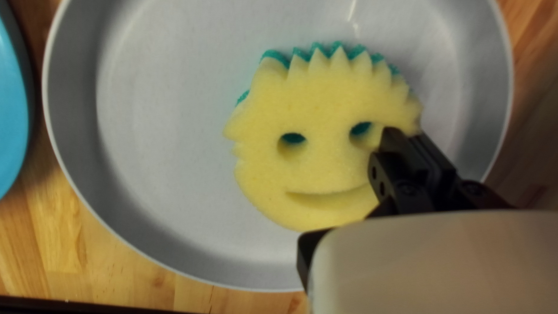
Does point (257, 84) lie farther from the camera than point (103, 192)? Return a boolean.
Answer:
false
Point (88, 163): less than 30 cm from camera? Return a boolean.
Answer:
true
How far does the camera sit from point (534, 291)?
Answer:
about 6.0 cm
